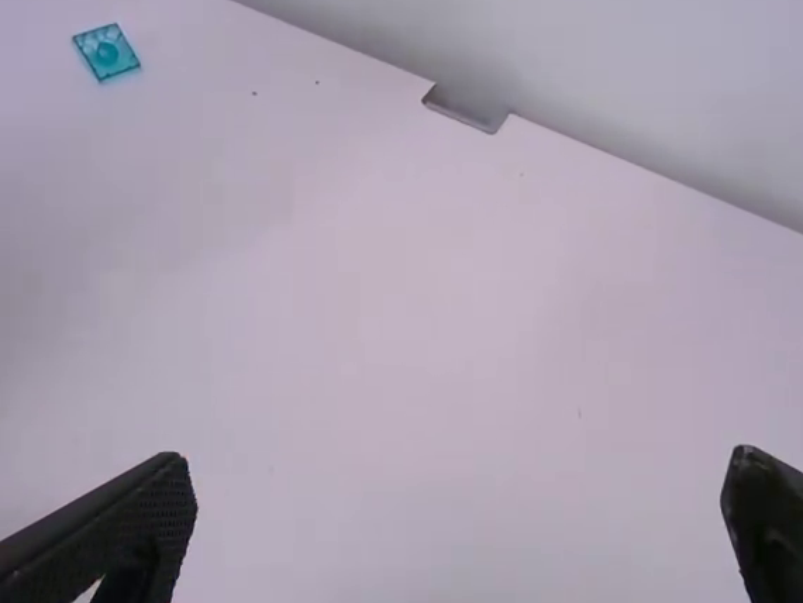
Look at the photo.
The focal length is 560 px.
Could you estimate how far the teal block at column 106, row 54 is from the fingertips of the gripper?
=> Approximately 17.7 in.
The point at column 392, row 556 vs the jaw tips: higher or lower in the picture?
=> Lower.
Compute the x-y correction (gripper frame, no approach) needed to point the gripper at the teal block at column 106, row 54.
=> Left: 10.2 in; up: 1.8 in.
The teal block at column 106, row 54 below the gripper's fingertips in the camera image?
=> No.
